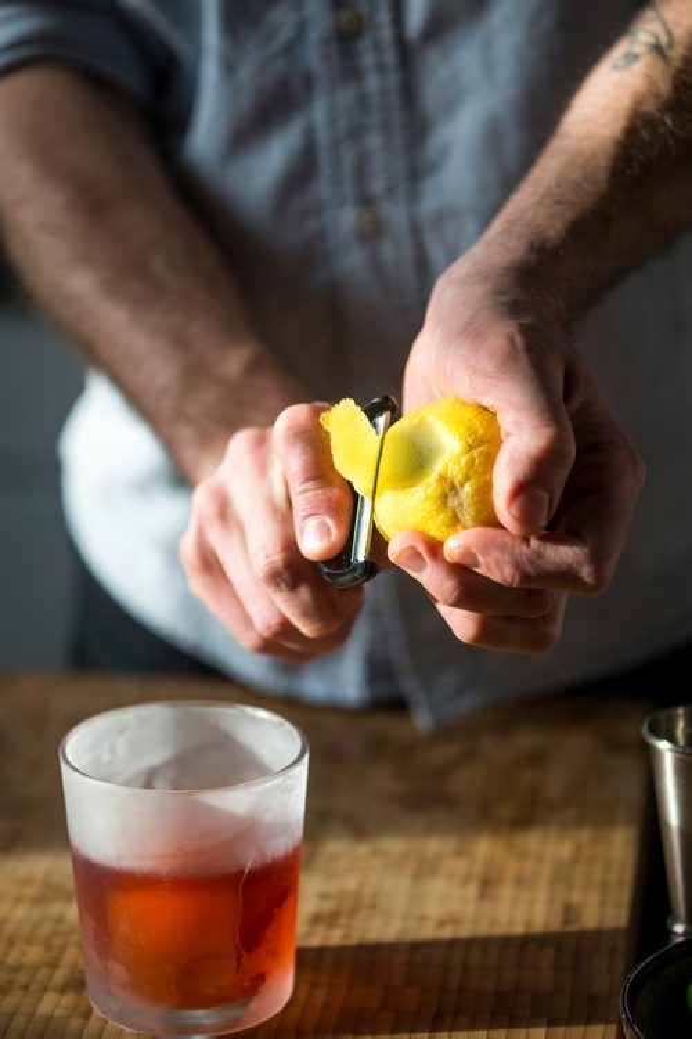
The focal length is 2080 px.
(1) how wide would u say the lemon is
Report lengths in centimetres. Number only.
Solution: 5.9
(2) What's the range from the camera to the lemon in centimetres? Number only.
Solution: 82.1
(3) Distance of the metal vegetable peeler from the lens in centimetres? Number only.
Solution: 84.2
